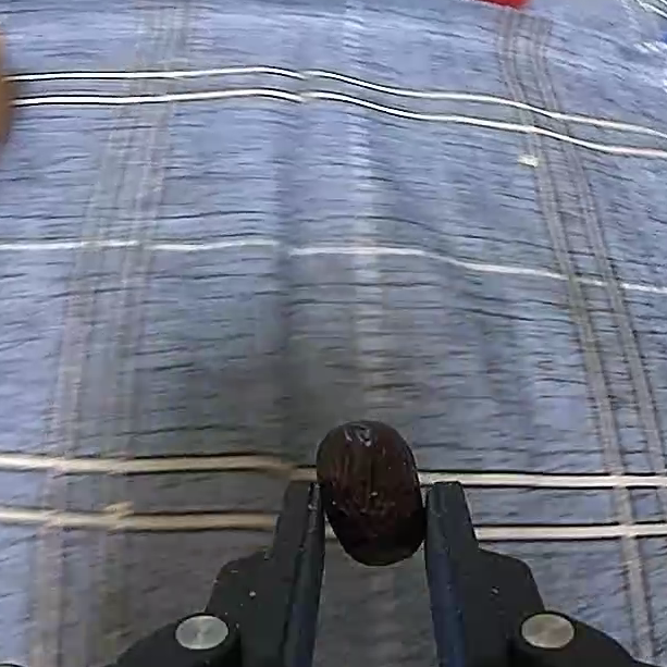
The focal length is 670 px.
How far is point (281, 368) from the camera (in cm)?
18.0
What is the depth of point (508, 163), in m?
0.239
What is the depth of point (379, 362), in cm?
18.6
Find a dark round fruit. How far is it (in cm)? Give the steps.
Location: (368, 476)
Opposite edges: (355, 422), (388, 564)
Size in pixels = sqrt((388 - 355)^2 + (564 - 422)^2) = 146 px
True size ≈ 2.7 cm
Depth = focal length * true size / size in pixels = 670 * 2.7 / 146 = 12.4 cm
